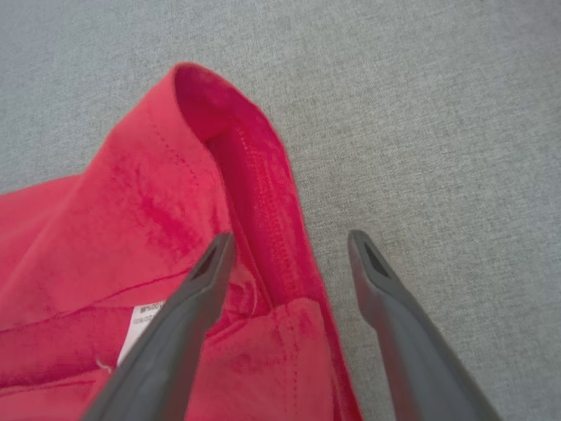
**Work out how far the point at (x=294, y=94) is from the point at (x=467, y=54). (Unit: centimetres)**
My estimate is 8.0cm.

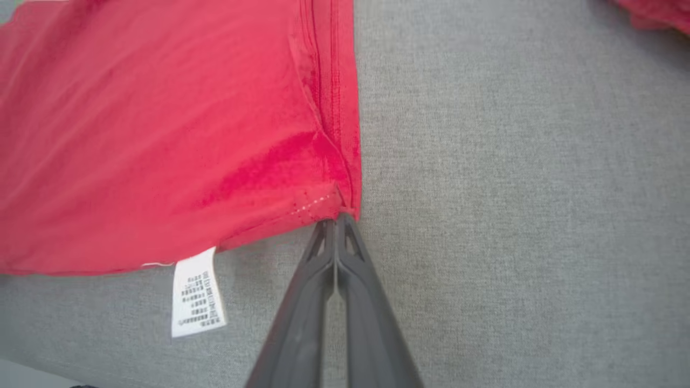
**Work out how far the garment @ (x=161, y=134) is from the point at (x=449, y=338). (Unit: centimetres)**
My estimate is 21.9cm.

